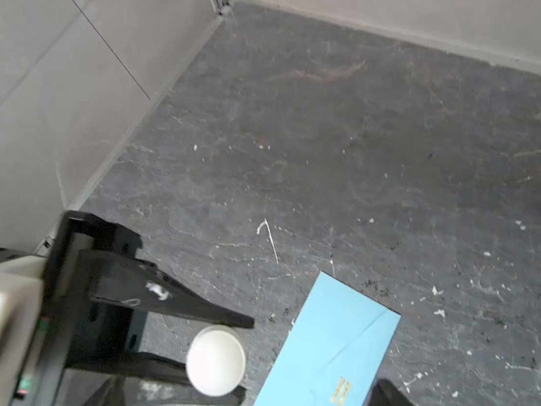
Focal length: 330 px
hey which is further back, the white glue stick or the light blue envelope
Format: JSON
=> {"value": "light blue envelope"}
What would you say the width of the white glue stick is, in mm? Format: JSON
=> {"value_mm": 24}
